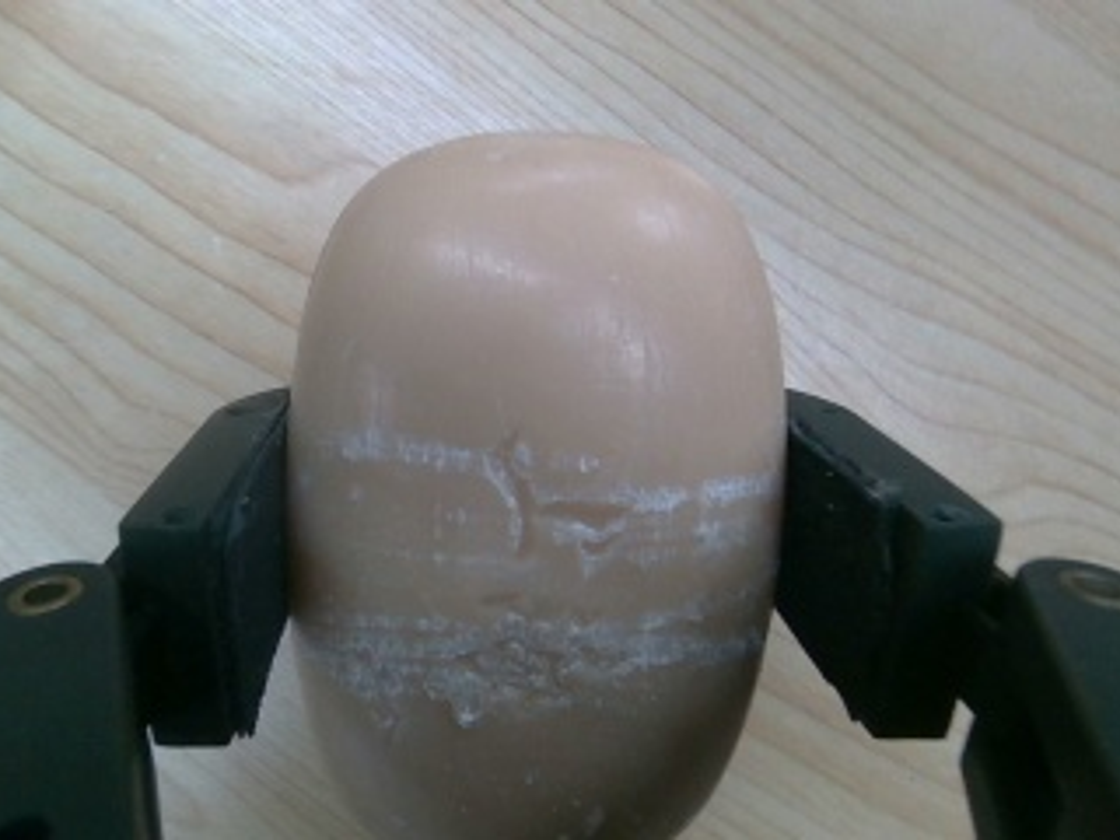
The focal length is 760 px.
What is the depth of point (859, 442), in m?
0.082
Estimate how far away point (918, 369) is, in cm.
15.1
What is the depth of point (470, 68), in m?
0.148
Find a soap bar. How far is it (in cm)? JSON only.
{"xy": [537, 432], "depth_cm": 7.0}
